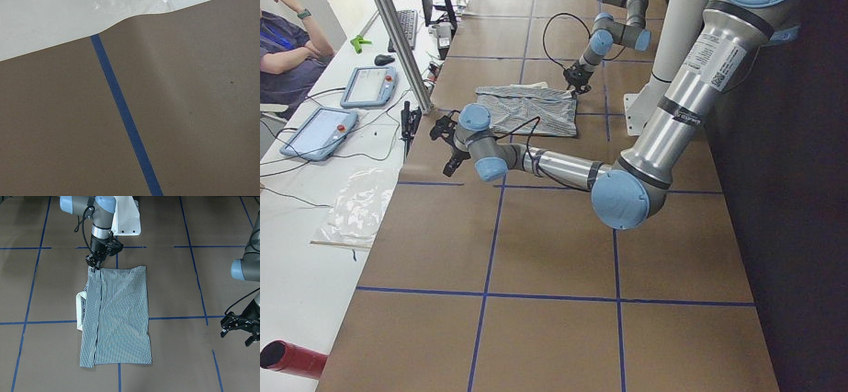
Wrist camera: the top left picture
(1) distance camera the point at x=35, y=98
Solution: around 35.0 centimetres
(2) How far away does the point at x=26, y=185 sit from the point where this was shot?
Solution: around 30.8 centimetres
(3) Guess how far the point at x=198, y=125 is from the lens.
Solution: around 32.3 centimetres
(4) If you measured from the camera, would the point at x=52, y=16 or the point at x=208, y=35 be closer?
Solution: the point at x=208, y=35
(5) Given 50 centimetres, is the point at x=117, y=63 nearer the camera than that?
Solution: yes
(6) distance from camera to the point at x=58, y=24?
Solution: around 53.2 centimetres
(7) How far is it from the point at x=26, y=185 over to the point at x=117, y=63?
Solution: around 15.3 centimetres
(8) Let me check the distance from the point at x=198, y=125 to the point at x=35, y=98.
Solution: around 17.1 centimetres
